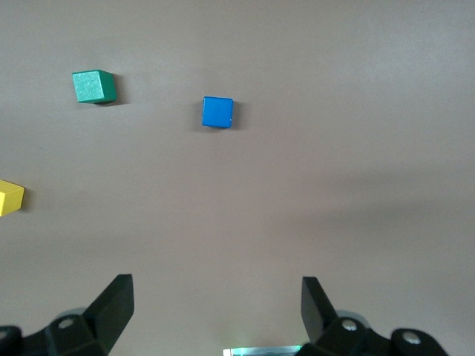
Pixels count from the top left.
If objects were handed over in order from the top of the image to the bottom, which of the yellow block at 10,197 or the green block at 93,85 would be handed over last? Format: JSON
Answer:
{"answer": "the yellow block"}
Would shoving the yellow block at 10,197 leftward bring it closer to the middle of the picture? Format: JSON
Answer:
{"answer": "no"}
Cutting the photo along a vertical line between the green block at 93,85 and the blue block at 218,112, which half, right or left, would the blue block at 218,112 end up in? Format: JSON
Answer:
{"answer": "right"}
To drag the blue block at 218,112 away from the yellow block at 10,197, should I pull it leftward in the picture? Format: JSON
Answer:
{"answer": "no"}
